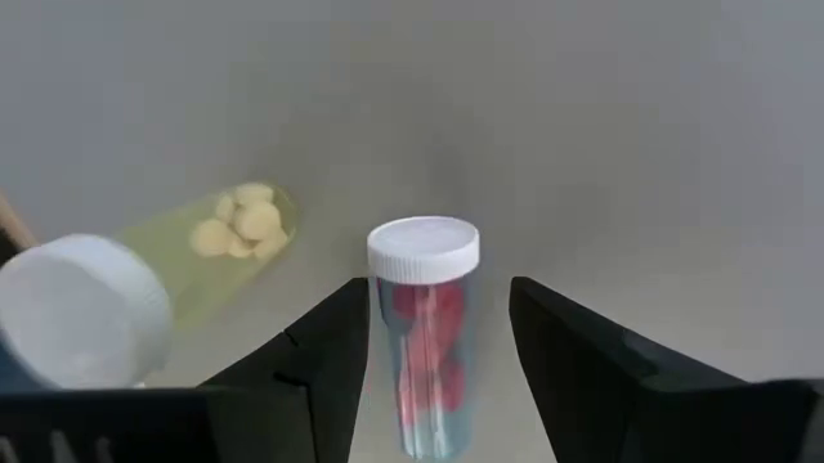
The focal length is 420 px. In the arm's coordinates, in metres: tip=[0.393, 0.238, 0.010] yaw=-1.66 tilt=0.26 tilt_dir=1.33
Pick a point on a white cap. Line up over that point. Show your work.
White cap: pixel (425, 248)
Where the gripper would land: (448, 300)
Error right in the image ≈ -0.005 m
Error up in the image ≈ 0.018 m
Image right, in the arm's axes = (cos(yaw), sin(yaw)) = (cos(-1.66), sin(-1.66)) = (-0.089, -0.996)
Image up, in the arm's axes = (-sin(yaw), cos(yaw)) = (0.996, -0.089)
Move = error right · image right + error up · image up = -0.005 · (-0.089, -0.996) + 0.018 · (0.996, -0.089) = (0.018, 0.003) m
Target = tip + move = (0.393, 0.238) + (0.018, 0.003) = (0.411, 0.241) m
Distance to move = √(0.018² + 0.003²) = 0.018 m
Lined up already (within 0.02 m)? 0.018 < 0.02, so yes
